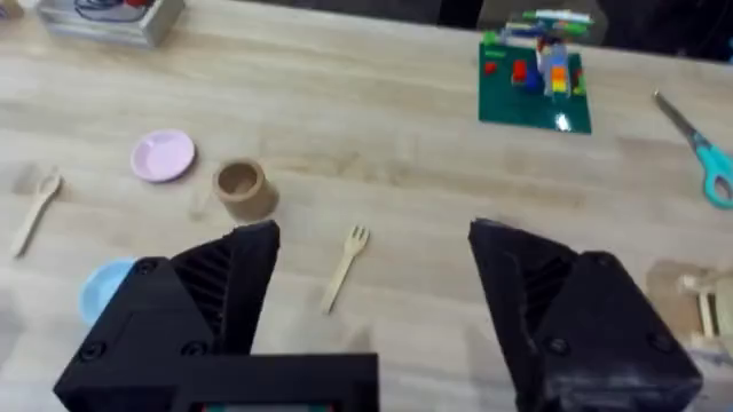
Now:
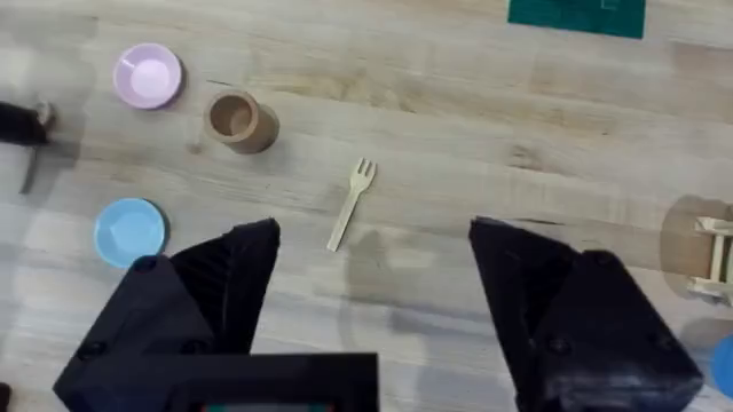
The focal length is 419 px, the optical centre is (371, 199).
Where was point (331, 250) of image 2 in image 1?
[324, 309]
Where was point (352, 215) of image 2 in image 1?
[345, 277]
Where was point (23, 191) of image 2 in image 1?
[19, 255]
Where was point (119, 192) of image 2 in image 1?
[115, 256]
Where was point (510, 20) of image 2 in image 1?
[481, 119]
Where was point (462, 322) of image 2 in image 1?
[462, 390]
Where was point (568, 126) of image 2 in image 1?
[542, 200]
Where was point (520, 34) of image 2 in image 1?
[491, 130]
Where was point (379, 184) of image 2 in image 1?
[372, 248]
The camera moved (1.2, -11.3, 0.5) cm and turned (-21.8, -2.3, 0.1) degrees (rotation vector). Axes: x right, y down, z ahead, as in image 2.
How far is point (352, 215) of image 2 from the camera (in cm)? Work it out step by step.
Match in image 1: (345, 277)
Lens distortion: small
Without the rotation = (345, 277) rotated by (21.8, 2.3, -0.1) degrees = (362, 116)
Parallax in y = 116 − 215 = -99 px
Pixels from centre = 116 − 199 = -83 px
Depth = (focal length × move down − pixels from centre × move ahead) / parallax = (419 × (-11.3) − (-83) × 0.5) / (-99) = (-4734.7 − (-41.5)) / (-99) = -4693.2 / (-99) = 47.4 cm
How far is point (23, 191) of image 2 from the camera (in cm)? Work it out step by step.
Match in image 1: (19, 255)
Lens distortion: small
Without the rotation = (19, 255) rotated by (21.8, 2.3, -0.1) degrees = (40, 94)
Parallax in y = 94 − 191 = -97 px
Pixels from centre = 94 − 199 = -105 px
Depth = (focal length × move down − pixels from centre × move ahead) / parallax = (419 × (-11.3) − (-105) × 0.5) / (-97) = (-4734.7 − (-52.5)) / (-97) = -4682.2 / (-97) = 48.3 cm
